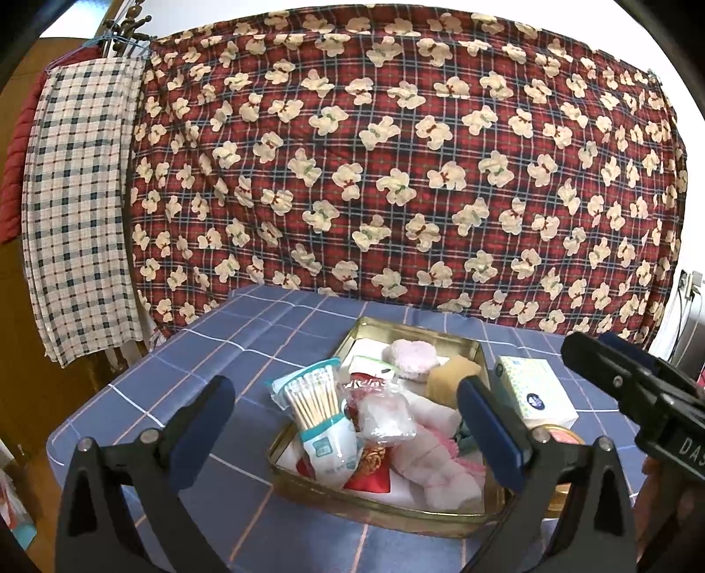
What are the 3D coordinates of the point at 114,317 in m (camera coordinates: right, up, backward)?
(-0.753, -0.052, -0.639)

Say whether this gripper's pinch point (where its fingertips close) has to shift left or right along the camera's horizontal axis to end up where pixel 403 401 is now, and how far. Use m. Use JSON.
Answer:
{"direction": "right", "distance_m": 0.052}

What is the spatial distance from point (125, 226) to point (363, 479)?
0.916m

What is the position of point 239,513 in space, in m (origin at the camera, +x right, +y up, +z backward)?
(-0.090, -0.180, -0.163)

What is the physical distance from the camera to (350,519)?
0.172 m

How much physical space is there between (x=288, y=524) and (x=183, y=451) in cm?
17.2

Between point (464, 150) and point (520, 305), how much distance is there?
36.3 centimetres

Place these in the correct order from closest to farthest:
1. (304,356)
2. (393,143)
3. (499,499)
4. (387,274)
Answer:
(499,499)
(304,356)
(393,143)
(387,274)

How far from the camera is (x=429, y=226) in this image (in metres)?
0.493

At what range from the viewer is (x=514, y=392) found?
0.869 feet

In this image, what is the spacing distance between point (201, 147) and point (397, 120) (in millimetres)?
465

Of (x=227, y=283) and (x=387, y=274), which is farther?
(x=227, y=283)

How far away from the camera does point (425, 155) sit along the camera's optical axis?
438 mm

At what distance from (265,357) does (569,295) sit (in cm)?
67.7

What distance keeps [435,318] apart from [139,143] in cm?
98.0

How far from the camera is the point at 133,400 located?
24.5cm

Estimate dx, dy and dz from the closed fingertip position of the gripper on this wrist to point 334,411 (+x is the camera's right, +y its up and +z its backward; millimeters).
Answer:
(-8, -51, -68)

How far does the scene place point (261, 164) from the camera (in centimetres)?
51.2

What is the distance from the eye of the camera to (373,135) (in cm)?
44.1

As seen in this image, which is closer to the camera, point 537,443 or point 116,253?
point 537,443

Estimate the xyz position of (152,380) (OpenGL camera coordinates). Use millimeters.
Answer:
(-263, -108, -288)

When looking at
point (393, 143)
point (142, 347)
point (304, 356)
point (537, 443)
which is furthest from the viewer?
point (142, 347)

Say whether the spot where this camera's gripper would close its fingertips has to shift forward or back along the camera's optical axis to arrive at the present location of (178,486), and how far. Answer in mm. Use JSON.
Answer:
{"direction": "back", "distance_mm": 76}

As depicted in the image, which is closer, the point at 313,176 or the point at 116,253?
the point at 313,176

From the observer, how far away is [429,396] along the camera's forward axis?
0.287 metres

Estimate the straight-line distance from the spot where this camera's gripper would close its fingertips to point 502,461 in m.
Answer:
0.085

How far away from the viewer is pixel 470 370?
286 millimetres
